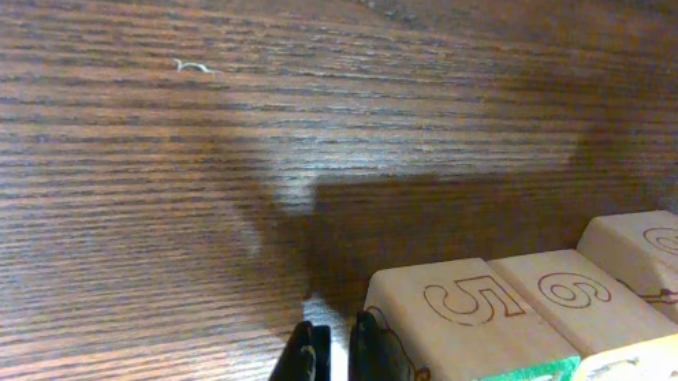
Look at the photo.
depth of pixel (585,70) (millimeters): 93
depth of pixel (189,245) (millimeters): 79
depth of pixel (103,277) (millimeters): 76
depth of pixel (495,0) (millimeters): 78
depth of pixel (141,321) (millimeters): 83
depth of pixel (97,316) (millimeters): 79
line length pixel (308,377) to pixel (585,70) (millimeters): 82
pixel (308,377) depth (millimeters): 75
